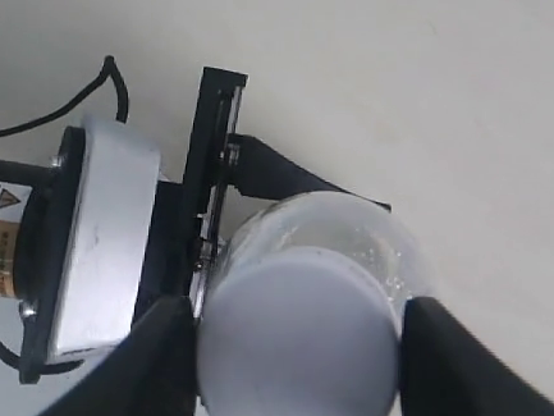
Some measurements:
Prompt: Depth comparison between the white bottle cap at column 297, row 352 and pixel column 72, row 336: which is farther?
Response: pixel column 72, row 336

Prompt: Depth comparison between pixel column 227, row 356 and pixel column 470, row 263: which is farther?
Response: pixel column 470, row 263

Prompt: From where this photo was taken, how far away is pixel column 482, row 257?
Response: 33.1cm

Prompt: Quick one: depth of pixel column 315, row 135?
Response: 36.0cm

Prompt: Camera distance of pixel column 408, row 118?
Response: 35.3cm

